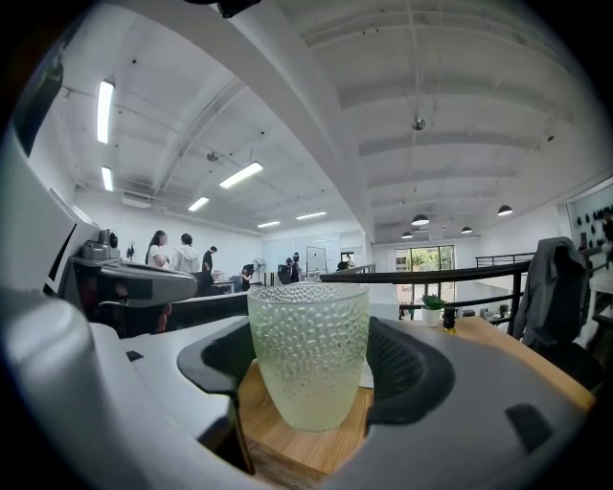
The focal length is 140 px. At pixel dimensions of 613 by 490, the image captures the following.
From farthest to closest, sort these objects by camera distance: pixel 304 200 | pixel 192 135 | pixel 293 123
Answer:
pixel 304 200
pixel 192 135
pixel 293 123

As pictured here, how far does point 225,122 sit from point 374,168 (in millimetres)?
4287

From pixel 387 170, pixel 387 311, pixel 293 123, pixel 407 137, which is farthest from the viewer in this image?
pixel 387 170

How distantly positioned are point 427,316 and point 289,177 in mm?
5072

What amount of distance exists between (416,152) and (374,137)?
4.695 ft

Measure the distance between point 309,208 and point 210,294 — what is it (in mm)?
6459

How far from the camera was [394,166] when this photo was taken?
151.30 inches

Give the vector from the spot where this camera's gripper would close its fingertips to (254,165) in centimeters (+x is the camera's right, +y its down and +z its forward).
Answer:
(-107.5, -166.7, 243.5)

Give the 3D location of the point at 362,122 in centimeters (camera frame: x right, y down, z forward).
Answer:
(117.3, -274.7, 249.8)

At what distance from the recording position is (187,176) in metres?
3.704

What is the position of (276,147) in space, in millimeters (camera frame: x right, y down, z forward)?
(-842, -2543, 3256)

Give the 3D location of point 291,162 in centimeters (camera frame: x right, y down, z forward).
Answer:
(-51.1, -247.4, 387.0)

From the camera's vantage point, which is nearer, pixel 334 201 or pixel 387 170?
pixel 387 170

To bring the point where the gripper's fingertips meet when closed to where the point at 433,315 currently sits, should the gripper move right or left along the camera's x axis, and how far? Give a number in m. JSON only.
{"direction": "right", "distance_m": 0.679}

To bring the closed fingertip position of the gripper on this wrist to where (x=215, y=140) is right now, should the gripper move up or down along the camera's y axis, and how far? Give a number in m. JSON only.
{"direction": "up", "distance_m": 2.607}

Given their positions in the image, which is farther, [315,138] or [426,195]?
[426,195]

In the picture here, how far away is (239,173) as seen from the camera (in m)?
2.756

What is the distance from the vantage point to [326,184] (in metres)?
5.201

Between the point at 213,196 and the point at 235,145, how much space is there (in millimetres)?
3277

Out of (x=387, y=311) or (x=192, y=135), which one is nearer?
(x=387, y=311)

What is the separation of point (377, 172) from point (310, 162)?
2.264m

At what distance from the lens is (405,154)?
326.2 cm

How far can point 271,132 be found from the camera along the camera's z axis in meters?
2.750

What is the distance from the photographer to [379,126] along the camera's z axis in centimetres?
255.9

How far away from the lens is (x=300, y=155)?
360.8cm

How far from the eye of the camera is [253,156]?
3468 millimetres

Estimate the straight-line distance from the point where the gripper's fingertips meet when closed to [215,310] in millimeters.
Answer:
373
